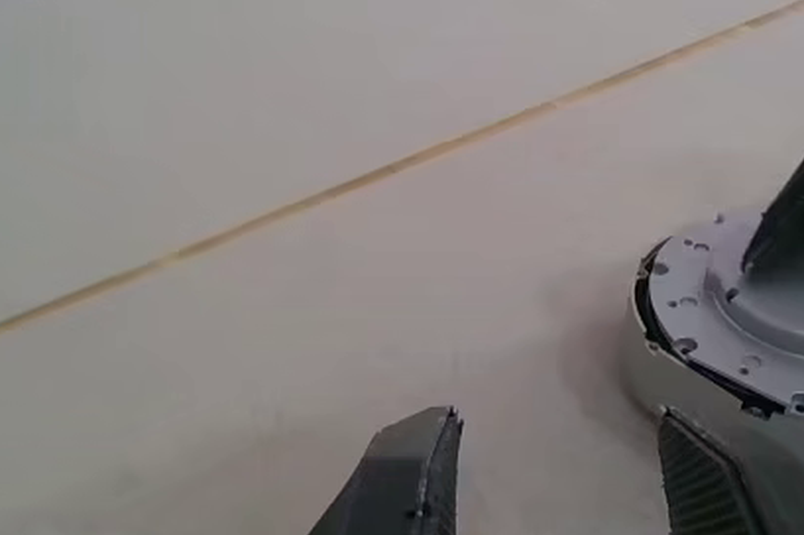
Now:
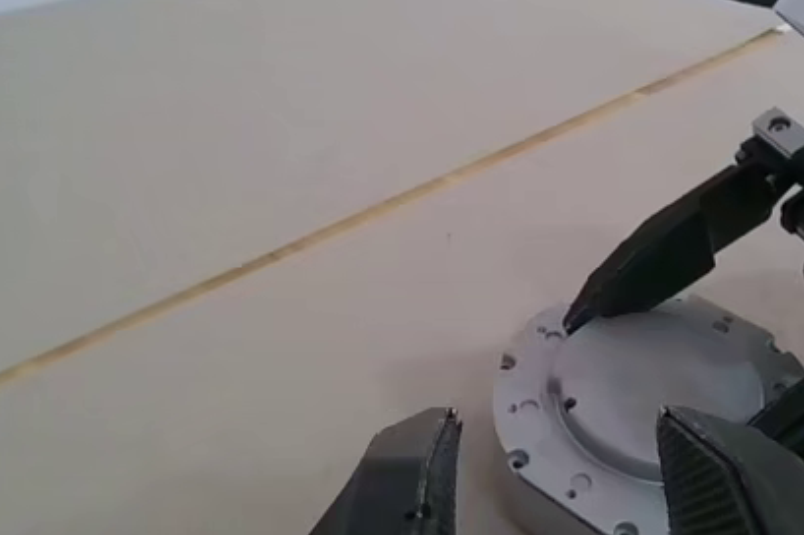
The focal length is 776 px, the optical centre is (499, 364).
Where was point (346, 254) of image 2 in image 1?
[462, 171]
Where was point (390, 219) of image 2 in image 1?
[502, 139]
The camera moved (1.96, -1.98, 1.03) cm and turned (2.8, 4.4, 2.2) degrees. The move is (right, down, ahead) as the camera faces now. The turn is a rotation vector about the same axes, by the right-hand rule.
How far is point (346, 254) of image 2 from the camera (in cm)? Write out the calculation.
Match in image 1: (462, 171)
Lens distortion: small
Without the rotation = (462, 171) rotated by (-2.8, -4.4, -2.2) degrees = (396, 212)
Shift in x = 396 - 346 = 50 px
Pixels from centre = 396 - 499 = -103 px
Depth = (focal length · move right - pixels from centre · move ahead) / shift = (776 · 1.96 - (-103) · 1.03) / 50 = (1520.96 - (-106.09)) / 50 = 1627.05 / 50 = 32.5 cm
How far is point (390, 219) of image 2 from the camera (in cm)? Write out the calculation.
Match in image 1: (502, 139)
Lens distortion: small
Without the rotation = (502, 139) rotated by (-2.8, -4.4, -2.2) degrees = (435, 180)
Shift in x = 435 - 390 = 45 px
Pixels from centre = 435 - 499 = -64 px
Depth = (focal length · move right - pixels from centre · move ahead) / shift = (776 · 1.96 - (-64) · 1.03) / 45 = (1520.96 - (-65.92)) / 45 = 1586.88 / 45 = 35.3 cm
